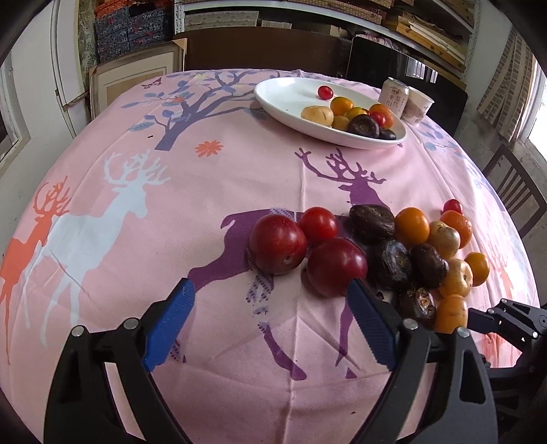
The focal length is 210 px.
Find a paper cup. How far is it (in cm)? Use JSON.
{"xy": [418, 103], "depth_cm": 32.5}
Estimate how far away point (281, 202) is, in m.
0.18
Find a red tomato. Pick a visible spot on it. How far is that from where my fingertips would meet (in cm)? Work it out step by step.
Where the fingertips would meet: at (270, 279), depth: about 13.1 cm
Red tomato: at (278, 244), depth: about 12.6 cm
Forward = object depth - fingertip depth = 12.6 - 13.1 = -0.5 cm
Right of the fingertips: about 0.5 cm
Down from the fingertips: about -2.3 cm
Total distance = sqrt(forward^2 + right^2 + down^2) = sqrt((-0.5)^2 + 0.5^2 + (-2.3)^2) = 2.4 cm
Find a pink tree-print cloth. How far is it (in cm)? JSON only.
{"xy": [156, 196], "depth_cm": 17.6}
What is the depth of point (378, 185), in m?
0.21
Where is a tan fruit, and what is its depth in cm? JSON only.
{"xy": [443, 238], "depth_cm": 14.0}
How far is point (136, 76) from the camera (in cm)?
75.2
